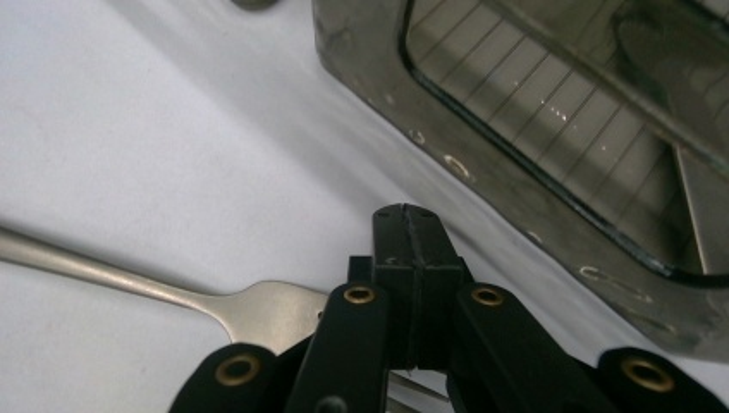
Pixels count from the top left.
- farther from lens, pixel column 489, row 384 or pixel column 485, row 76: Pixel column 485, row 76.
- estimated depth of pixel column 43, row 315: 10.2 centimeters.
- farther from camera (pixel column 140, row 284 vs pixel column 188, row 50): Pixel column 188, row 50.
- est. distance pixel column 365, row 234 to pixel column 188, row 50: 8.7 centimeters.
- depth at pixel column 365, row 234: 11.2 centimeters.
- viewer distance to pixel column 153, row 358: 10.0 centimeters.
